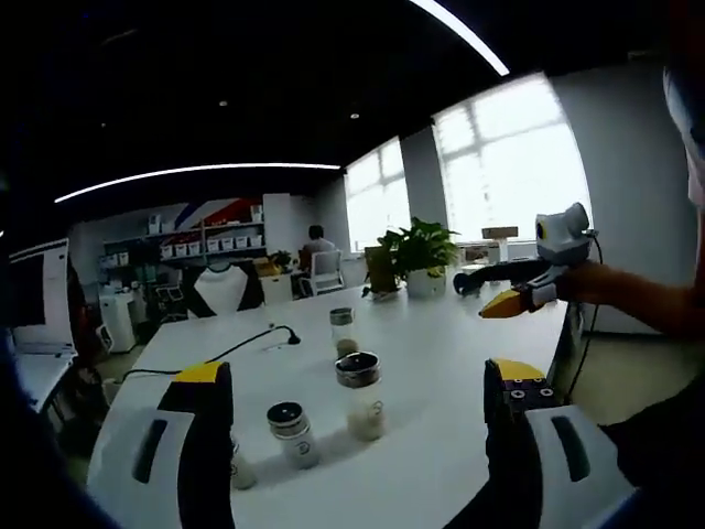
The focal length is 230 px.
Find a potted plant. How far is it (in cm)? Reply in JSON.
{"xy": [422, 250], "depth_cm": 101.0}
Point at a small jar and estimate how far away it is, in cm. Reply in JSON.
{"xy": [342, 316], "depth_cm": 47.9}
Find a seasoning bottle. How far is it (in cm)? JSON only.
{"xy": [356, 369], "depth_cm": 24.5}
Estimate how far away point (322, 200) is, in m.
5.35
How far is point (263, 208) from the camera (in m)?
4.91
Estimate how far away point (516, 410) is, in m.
0.06
